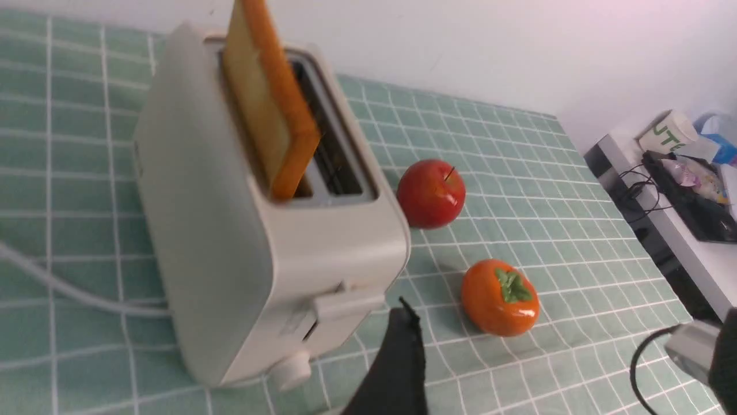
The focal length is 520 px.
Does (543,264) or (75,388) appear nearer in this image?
(75,388)

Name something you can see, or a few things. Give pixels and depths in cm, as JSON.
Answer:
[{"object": "orange persimmon", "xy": [499, 297], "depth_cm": 54.5}, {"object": "red apple", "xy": [430, 193], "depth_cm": 58.0}]

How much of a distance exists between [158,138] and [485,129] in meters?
0.596

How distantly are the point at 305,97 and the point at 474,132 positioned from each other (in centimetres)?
49.3

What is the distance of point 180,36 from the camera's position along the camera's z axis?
0.375m

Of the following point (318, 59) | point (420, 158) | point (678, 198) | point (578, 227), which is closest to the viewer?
point (318, 59)

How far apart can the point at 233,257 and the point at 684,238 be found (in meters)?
1.013

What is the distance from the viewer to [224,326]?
0.330m

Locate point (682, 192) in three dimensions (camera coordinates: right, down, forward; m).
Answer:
(0.680, -0.048, 1.144)

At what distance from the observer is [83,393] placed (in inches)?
13.73

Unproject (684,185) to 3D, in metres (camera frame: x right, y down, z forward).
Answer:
(0.703, -0.063, 1.172)

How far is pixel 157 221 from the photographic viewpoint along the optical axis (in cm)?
41.5

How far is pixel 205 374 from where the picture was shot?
36.7cm

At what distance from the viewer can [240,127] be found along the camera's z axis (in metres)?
0.339

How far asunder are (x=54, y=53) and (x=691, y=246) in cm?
109.8

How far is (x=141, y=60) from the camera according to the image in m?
0.555

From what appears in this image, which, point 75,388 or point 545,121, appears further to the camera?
point 545,121

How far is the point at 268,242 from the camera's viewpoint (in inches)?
11.48
